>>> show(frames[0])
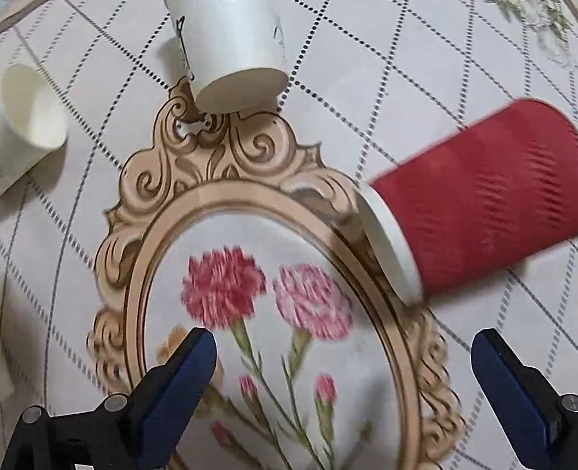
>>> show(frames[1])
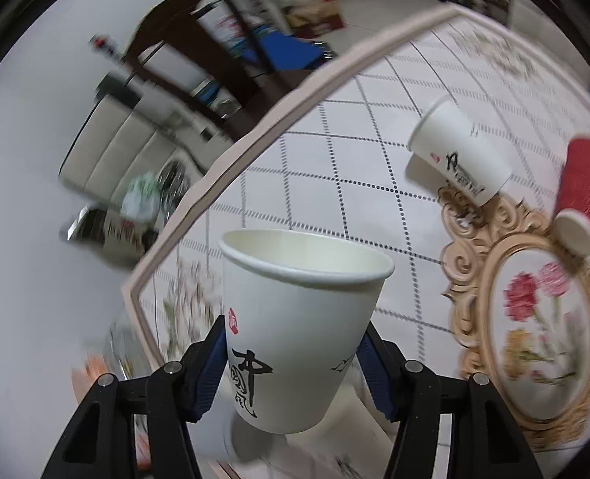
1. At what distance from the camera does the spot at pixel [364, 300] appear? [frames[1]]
3.1 inches.
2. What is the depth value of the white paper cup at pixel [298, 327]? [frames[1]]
2.9 inches.
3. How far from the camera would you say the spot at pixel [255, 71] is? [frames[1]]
48.9 inches.
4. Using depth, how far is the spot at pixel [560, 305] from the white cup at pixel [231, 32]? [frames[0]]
10.8 inches.
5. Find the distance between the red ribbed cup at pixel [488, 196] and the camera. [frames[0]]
4.7 inches.
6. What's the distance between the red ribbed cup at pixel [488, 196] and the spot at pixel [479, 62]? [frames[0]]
6.2 inches.
